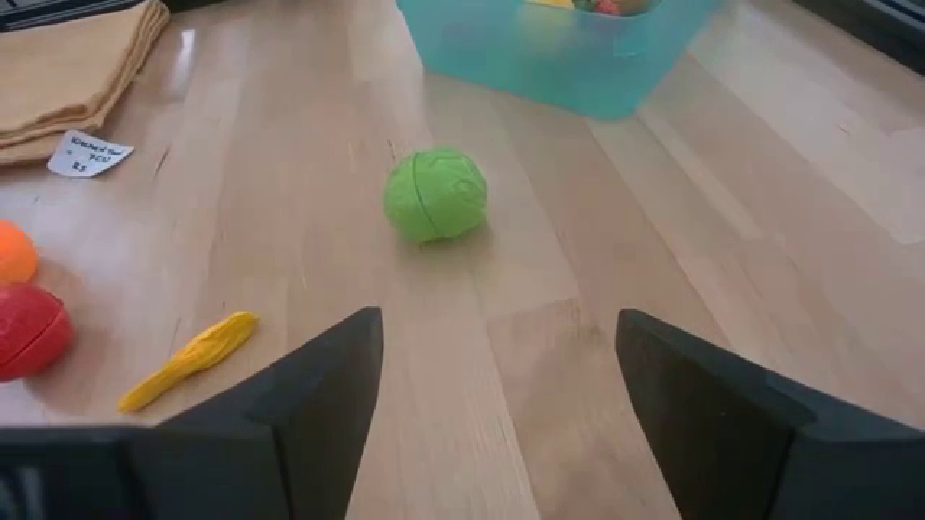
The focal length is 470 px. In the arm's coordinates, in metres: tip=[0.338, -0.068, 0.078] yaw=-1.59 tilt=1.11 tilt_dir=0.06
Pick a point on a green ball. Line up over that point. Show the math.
Green ball: at (435, 188)
Where the gripper would land: (525, 463)
Gap right in the image ≈ -0.031 m
Gap up in the image ≈ 0.117 m
Image right, in the arm's axes = (cos(yaw), sin(yaw)) = (cos(-1.59), sin(-1.59)) = (-0.019, -1.000)
Image up, in the arm's axes = (-sin(yaw), cos(yaw)) = (1.000, -0.019)
Move = gap right × image right + gap up × image up = -0.031 × (-0.019, -1.000) + 0.117 × (1.000, -0.019) = (0.118, 0.029) m
Goal = tip + move = (0.338, -0.068) + (0.118, 0.029) = (0.456, -0.039) m
Length of the move = √(0.118² + 0.029²) = 0.122 m
Lined up before the move (within 0.02 m)? 0.122 ≥ 0.02, so no
